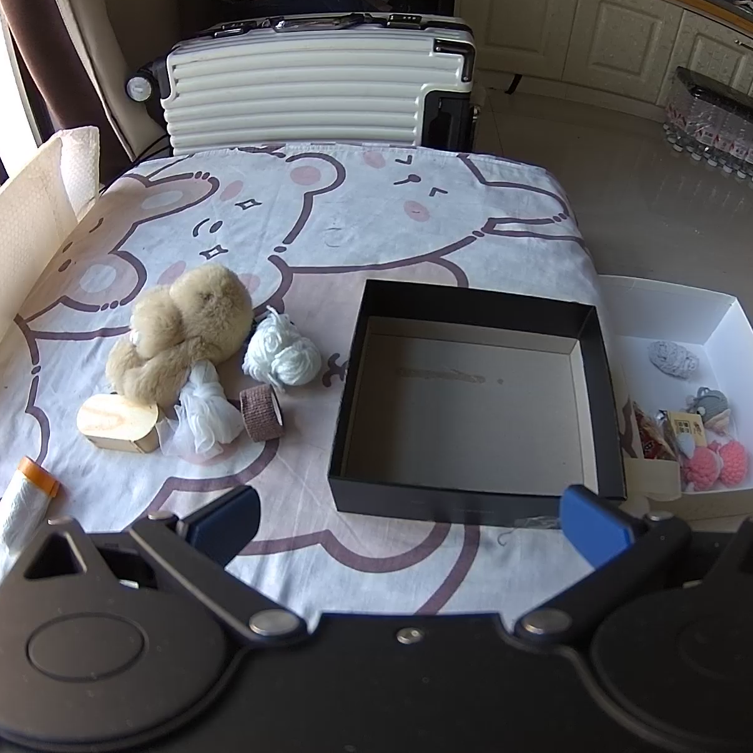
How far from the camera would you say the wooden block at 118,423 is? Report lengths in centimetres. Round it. 34 cm.
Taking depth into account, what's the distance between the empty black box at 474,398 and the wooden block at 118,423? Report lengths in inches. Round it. 12 in.
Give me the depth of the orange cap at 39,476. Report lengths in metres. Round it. 0.30 m.
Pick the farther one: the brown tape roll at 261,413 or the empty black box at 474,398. The empty black box.
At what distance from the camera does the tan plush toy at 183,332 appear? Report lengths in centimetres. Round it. 36 cm.
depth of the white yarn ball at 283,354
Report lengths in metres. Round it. 0.36 m.
